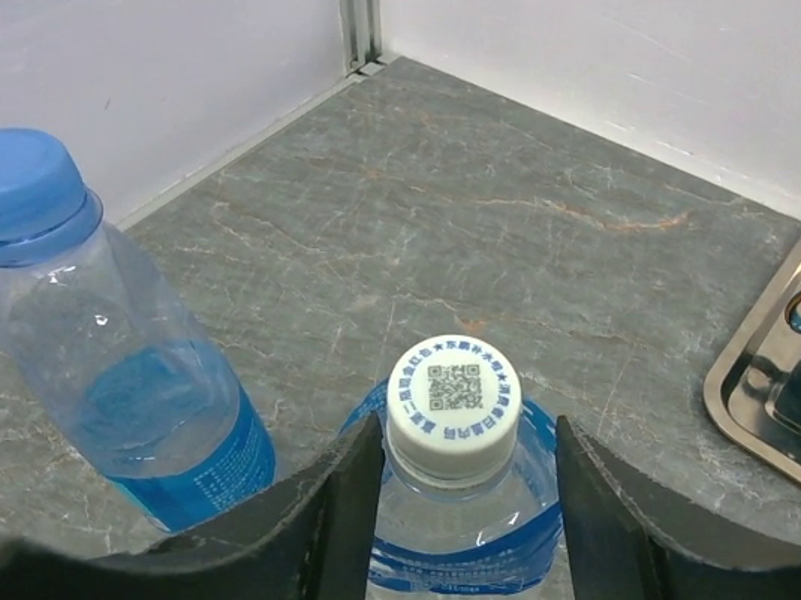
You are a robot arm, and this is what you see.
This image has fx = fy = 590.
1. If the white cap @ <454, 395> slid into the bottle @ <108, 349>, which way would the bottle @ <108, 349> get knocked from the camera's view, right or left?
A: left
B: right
A
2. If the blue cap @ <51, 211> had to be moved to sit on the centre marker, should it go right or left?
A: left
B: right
B
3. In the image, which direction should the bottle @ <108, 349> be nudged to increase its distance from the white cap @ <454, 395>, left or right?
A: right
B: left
B
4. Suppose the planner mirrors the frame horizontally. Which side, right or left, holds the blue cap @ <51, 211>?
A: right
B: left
A
